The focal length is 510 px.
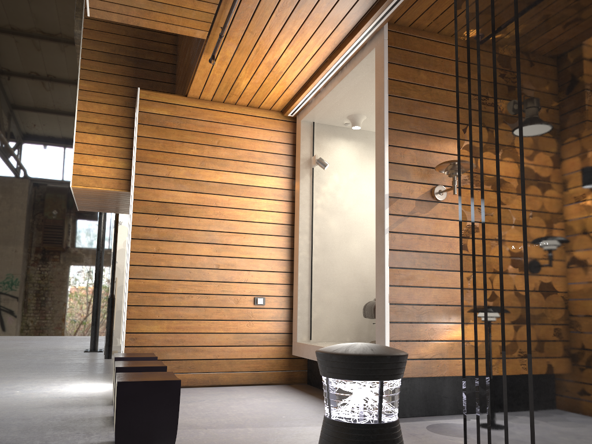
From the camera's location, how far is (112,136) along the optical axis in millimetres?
6349

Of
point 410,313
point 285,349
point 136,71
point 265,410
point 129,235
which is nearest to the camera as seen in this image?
point 410,313

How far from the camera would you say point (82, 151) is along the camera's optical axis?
621 cm

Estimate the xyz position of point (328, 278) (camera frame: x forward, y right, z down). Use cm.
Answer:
(565, 36, 34)

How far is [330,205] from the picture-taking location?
576 centimetres

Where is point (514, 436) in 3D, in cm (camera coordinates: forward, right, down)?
(116, 50, 43)

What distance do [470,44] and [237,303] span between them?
14.4 feet

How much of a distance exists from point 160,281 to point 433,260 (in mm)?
2762

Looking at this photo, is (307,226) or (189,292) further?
(307,226)

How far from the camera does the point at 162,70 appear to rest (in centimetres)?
666

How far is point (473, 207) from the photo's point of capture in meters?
1.31

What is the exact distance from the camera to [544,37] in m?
1.22

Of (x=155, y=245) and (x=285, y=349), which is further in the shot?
(x=285, y=349)

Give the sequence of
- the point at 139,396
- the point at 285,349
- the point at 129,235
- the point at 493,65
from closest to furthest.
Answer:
the point at 493,65
the point at 139,396
the point at 129,235
the point at 285,349

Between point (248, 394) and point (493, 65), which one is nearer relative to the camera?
point (493, 65)

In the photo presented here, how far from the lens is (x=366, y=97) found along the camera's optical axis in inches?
201

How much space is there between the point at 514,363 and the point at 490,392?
0.10 meters

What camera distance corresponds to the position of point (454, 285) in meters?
3.97

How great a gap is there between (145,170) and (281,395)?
2647 mm

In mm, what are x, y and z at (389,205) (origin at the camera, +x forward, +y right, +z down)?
(3852, 702, -317)

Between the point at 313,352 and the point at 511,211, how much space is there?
3.93 m

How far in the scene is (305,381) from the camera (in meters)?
5.61

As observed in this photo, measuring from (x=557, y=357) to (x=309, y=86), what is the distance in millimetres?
4370
